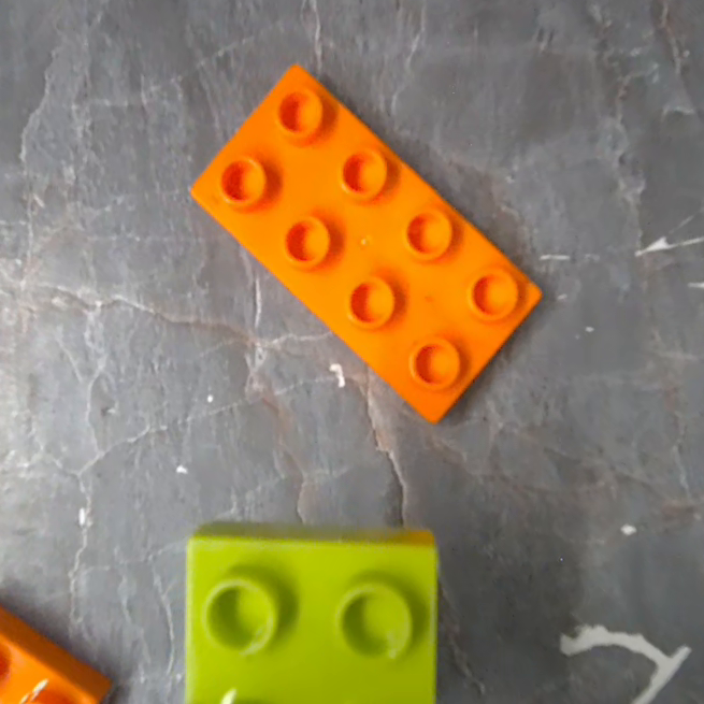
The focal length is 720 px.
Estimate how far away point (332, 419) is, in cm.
14.5
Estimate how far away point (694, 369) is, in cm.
14.3
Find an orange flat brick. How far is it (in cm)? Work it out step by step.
Location: (365, 243)
Edges: (240, 128), (490, 360)
Size in pixels = sqrt((490 - 240)^2 + (360 - 128)^2) = 341 px
True size ≈ 6.3 cm
Depth = focal length * true size / size in pixels = 720 * 6.3 / 341 = 13.3 cm
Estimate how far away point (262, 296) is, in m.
0.146
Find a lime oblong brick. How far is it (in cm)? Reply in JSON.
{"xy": [310, 637], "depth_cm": 8.6}
